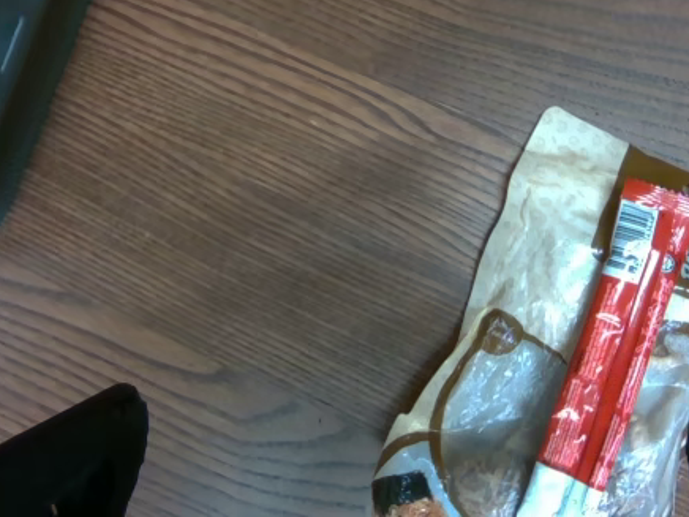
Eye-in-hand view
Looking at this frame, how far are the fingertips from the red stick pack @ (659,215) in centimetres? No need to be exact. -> 16 cm
